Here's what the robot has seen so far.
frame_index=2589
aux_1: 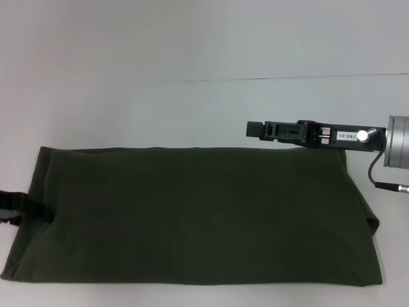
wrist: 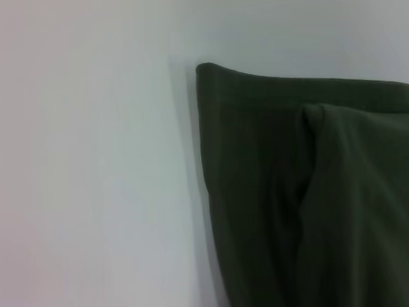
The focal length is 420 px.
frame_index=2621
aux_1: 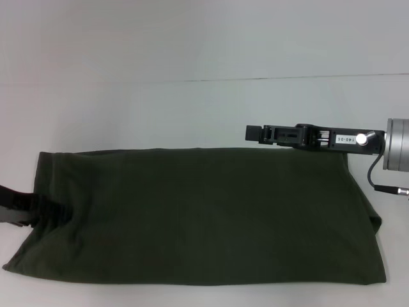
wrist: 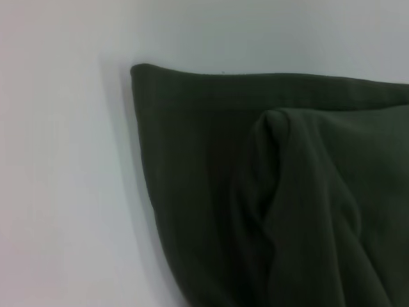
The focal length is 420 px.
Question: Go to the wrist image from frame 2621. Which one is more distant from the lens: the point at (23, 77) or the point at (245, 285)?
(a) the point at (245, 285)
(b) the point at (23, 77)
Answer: (a)

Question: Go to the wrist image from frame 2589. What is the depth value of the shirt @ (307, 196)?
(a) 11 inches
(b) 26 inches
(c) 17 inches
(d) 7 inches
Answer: (d)

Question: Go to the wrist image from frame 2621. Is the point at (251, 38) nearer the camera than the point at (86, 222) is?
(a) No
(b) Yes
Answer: (a)

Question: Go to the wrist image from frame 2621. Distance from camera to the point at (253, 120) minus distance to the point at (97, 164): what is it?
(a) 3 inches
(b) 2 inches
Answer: (b)

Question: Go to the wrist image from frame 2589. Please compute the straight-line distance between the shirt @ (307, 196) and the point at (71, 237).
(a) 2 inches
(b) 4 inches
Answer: (b)

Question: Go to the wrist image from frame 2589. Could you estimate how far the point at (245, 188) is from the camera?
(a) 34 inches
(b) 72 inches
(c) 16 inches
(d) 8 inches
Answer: (d)

